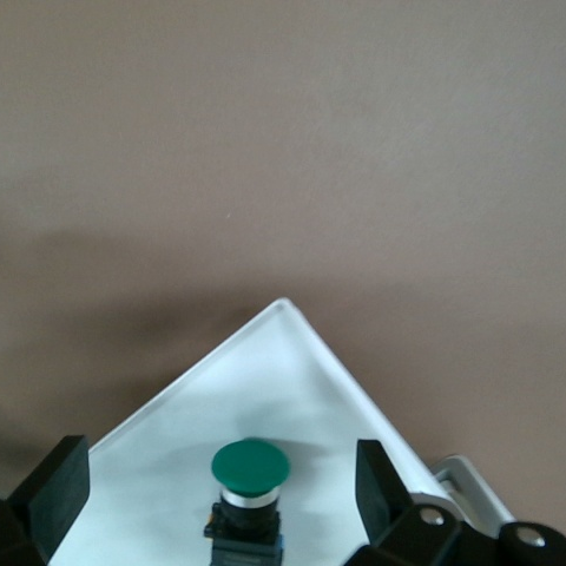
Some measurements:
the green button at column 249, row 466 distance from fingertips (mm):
67
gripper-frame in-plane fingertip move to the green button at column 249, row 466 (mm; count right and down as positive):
[8, 36]
